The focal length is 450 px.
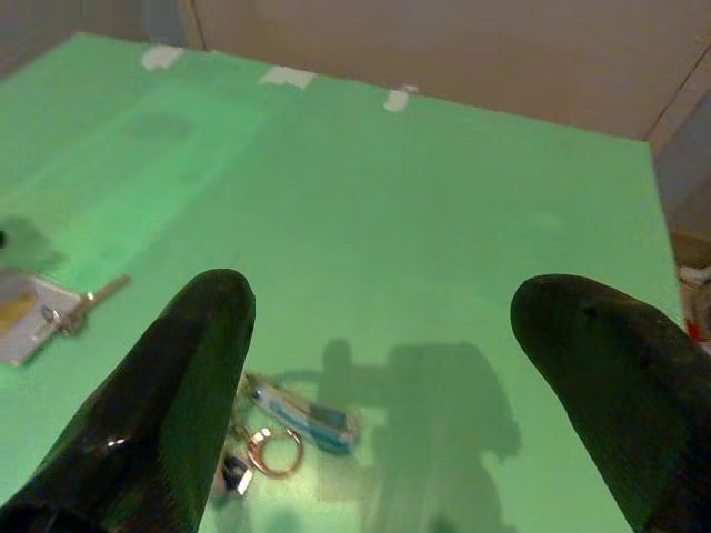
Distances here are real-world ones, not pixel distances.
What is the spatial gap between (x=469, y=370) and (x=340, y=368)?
0.072m

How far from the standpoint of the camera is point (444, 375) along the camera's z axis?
0.812 ft

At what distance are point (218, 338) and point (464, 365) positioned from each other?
198 mm

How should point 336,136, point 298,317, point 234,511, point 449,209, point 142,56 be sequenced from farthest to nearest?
point 142,56
point 336,136
point 449,209
point 298,317
point 234,511

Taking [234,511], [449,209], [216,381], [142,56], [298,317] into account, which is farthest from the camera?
[142,56]

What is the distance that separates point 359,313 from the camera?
0.270m

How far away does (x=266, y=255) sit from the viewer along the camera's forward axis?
29.4cm

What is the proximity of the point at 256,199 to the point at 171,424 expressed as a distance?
11.00 inches

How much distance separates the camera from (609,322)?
0.238ft

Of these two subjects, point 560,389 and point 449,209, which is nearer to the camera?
point 560,389

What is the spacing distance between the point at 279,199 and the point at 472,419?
0.652ft

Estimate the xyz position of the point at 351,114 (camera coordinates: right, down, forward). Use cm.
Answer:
(-0.3, -13.3, 40.5)

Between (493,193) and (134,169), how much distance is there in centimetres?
27.8

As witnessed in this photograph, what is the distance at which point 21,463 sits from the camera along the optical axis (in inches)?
8.11

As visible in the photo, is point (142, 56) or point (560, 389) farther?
point (142, 56)

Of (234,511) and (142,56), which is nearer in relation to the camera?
(234,511)

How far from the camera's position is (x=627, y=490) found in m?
0.071

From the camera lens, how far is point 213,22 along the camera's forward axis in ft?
2.795

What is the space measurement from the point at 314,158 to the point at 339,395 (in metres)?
0.202

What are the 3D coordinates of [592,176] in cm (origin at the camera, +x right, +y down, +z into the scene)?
(19.7, -7.1, 36.8)

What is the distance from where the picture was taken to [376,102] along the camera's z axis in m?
0.420

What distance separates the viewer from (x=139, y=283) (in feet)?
0.894

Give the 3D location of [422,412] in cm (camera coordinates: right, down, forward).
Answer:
(3.5, 7.9, 23.4)
